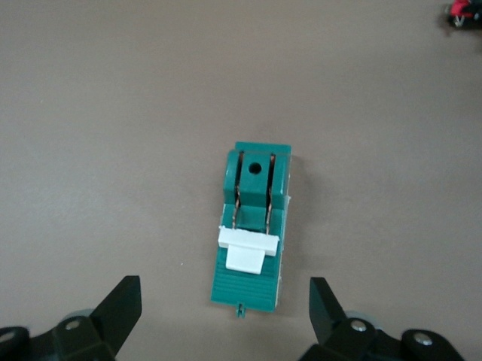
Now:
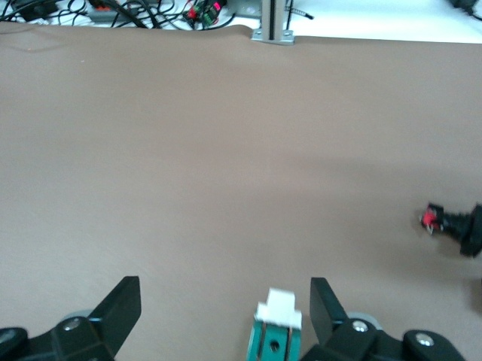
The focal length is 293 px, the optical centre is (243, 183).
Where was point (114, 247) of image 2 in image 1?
[71, 110]
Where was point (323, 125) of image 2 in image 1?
out of view
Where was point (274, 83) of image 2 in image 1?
out of view
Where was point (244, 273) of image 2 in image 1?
[222, 113]
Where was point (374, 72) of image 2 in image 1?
out of view
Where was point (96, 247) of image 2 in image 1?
[50, 112]
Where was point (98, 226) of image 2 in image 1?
[48, 90]
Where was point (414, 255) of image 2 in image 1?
[434, 61]
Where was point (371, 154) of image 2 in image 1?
out of view
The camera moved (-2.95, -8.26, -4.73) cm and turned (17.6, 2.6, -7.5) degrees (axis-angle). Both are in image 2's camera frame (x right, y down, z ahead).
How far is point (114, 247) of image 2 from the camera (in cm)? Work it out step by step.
Match in image 1: (71, 110)
Lens distortion: small
Corrected for the turn = (71, 110) rotated by (-17.6, -2.6, 7.5) degrees = (65, 178)
Disparity in y = 178 − 247 = -69 px
Pixels from centre = 178 − 183 = -5 px
Depth = (focal length × move down − pixels from centre × move ahead) / disparity = (293 × (-8.26) − (-5) × (-4.73)) / (-69) = (-2420.18 − 23.65) / (-69) = -2443.83 / (-69) = 35.4 cm
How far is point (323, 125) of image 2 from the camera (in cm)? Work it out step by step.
Match in image 1: out of view, so can't triangulate
Estimated depth ≈ 43.8 cm
